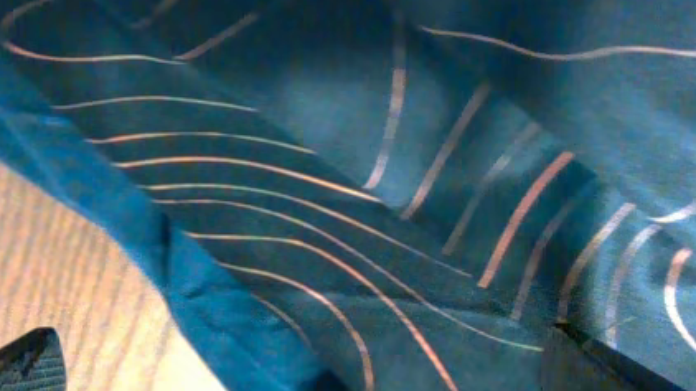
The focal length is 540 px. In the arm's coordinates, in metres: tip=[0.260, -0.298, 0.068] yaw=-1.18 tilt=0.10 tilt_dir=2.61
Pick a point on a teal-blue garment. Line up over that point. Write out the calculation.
Teal-blue garment: at (426, 108)
Going straight down, the gripper lands at: (310, 258)
Offset right in the image ≈ 0.021 m
Offset up in the image ≈ 0.040 m
Image right, in the arm's axes = (cos(yaw), sin(yaw)) = (cos(-1.18), sin(-1.18)) = (0.381, -0.925)
Image up, in the arm's axes = (-sin(yaw), cos(yaw)) = (0.925, 0.381)
Move = offset right · image right + offset up · image up = 0.021 · (0.381, -0.925) + 0.040 · (0.925, 0.381) = (0.045, -0.004) m
Target = tip + move = (0.260, -0.298) + (0.045, -0.004) = (0.305, -0.302) m
Length of the move = √(0.045² + (-0.004)²) = 0.045 m
Lined up before the move (within 0.02 m)? 0.045 ≥ 0.02, so no
